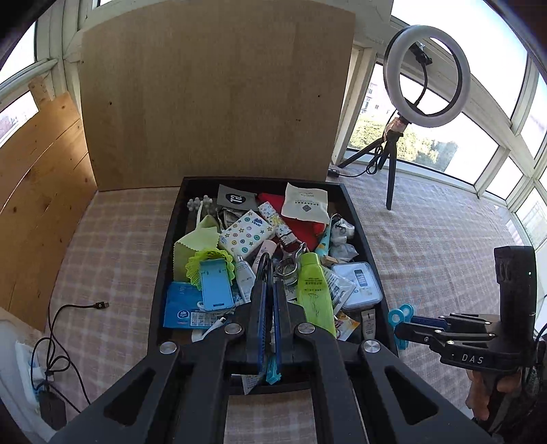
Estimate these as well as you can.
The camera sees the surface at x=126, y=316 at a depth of 243mm.
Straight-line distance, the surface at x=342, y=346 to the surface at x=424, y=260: 439mm.
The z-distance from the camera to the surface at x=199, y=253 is 248mm.
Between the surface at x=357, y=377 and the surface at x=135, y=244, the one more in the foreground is the surface at x=357, y=377.
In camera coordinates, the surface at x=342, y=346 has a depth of 69mm.
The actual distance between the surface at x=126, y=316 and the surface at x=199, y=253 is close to 164mm.
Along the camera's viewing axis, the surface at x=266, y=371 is 202mm out.
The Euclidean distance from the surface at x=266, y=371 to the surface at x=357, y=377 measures 180mm.
